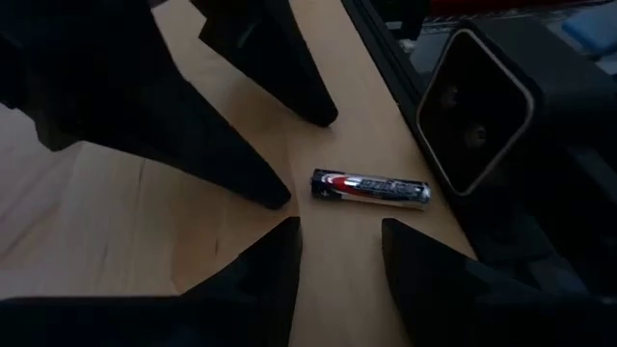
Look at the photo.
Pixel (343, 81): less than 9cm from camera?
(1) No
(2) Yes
(1) No
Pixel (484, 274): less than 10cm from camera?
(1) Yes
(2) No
(1) Yes
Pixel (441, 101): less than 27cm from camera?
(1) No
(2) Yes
(2) Yes
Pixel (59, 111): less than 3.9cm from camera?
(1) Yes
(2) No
(2) No
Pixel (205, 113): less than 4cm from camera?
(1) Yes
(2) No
(2) No
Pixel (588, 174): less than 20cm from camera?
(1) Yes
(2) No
(1) Yes
